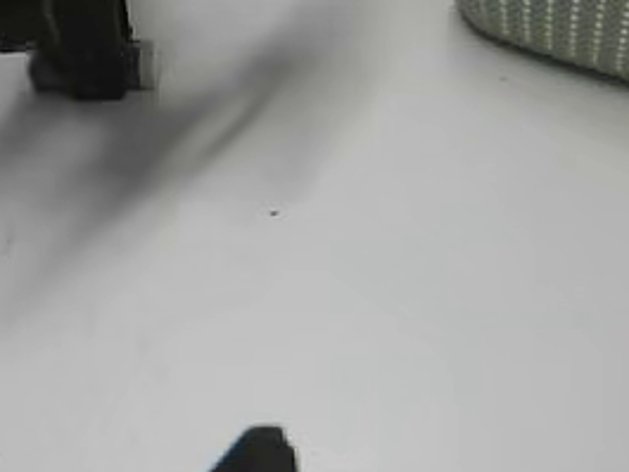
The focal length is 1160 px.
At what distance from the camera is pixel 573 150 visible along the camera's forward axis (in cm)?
46.4

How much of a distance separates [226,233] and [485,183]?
0.101 meters

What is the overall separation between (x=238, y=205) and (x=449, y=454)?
0.133 m

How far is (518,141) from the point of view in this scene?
0.468m

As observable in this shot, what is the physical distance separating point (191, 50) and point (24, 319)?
0.478 ft

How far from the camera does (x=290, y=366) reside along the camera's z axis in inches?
15.89

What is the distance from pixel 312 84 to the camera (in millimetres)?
494

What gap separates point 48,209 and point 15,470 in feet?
0.358

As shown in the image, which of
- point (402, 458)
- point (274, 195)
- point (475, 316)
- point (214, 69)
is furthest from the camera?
point (214, 69)

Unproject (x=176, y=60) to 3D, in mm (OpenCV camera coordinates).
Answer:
(-56, -73, 506)

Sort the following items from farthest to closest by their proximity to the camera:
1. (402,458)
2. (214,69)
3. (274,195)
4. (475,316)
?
(214,69)
(274,195)
(475,316)
(402,458)

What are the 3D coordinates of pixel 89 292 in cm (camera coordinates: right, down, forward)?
(-7.8, 2.0, 42.9)

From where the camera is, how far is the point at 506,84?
19.30 inches

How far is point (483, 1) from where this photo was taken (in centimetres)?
48.8

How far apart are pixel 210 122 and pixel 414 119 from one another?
82 mm

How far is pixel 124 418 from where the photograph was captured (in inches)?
15.54

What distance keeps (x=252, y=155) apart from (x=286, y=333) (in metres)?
0.088

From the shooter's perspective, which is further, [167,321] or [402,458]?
[167,321]

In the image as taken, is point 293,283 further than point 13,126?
No

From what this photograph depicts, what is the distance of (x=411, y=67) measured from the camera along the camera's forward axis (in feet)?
1.636

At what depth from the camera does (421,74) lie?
0.496 meters

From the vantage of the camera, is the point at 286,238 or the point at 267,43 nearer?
the point at 286,238

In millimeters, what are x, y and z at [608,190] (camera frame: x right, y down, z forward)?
(115, -18, 449)
